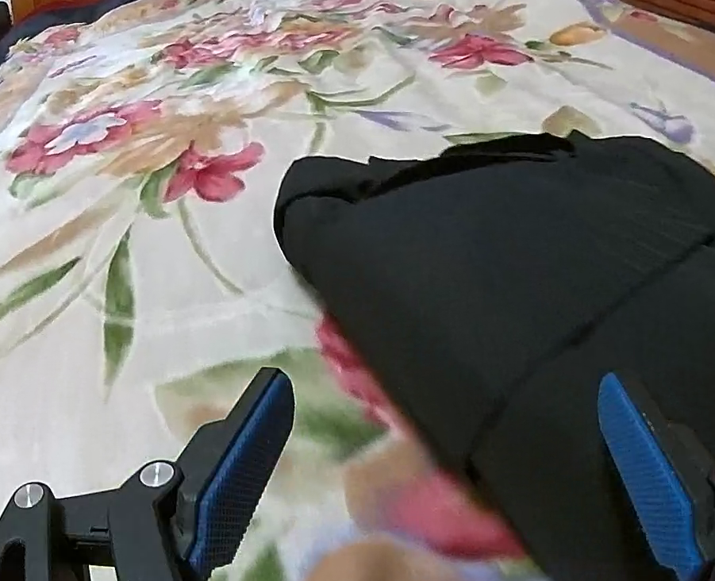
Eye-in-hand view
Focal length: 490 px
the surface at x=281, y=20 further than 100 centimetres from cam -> No
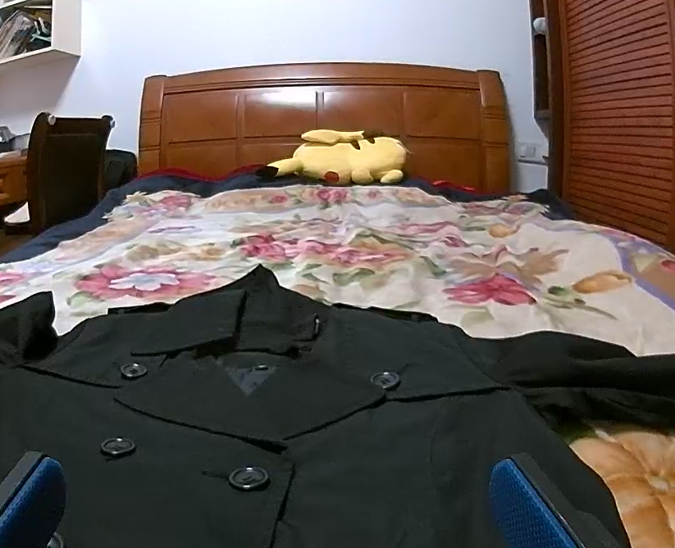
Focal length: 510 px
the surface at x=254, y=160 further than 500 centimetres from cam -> No
